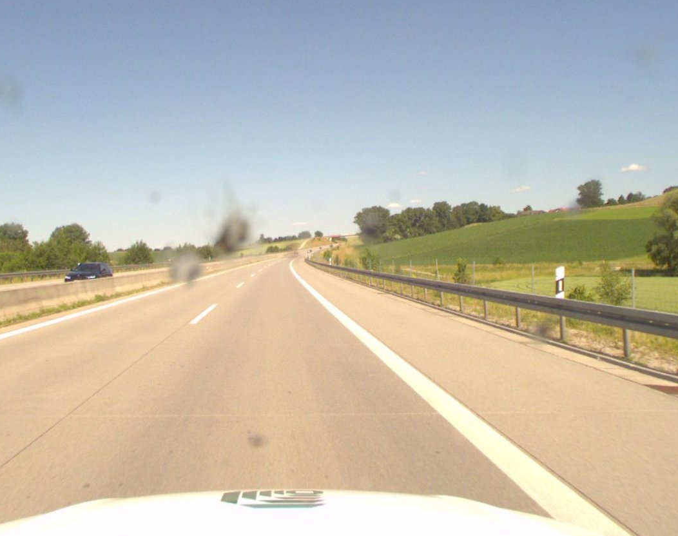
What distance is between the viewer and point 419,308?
18231 mm

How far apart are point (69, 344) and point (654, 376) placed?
911cm

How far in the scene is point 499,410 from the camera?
6367 millimetres

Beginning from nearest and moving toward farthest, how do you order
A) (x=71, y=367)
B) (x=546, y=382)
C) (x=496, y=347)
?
(x=546, y=382) < (x=71, y=367) < (x=496, y=347)

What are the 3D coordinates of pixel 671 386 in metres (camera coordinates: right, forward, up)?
(3.75, 7.76, -1.34)

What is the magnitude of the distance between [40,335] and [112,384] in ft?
19.1

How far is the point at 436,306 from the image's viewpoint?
756 inches

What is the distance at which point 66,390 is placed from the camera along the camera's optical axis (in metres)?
7.01

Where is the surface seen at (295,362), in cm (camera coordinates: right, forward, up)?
(-68, 903, -134)

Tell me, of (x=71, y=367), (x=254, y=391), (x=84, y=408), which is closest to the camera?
(x=84, y=408)

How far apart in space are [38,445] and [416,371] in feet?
16.1

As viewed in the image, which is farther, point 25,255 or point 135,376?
point 25,255

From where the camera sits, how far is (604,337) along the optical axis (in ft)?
38.1

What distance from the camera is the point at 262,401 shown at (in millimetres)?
6590

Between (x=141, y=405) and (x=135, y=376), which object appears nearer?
(x=141, y=405)

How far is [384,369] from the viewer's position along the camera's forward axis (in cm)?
856

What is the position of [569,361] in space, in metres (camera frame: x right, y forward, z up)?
(3.16, 9.31, -1.29)

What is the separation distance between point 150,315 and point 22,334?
4420mm

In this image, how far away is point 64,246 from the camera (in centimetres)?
6755

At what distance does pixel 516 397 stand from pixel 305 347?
14.0 feet

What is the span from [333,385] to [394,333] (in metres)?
5.13

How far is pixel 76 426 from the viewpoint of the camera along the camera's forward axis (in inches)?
216

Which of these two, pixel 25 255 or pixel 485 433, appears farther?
pixel 25 255
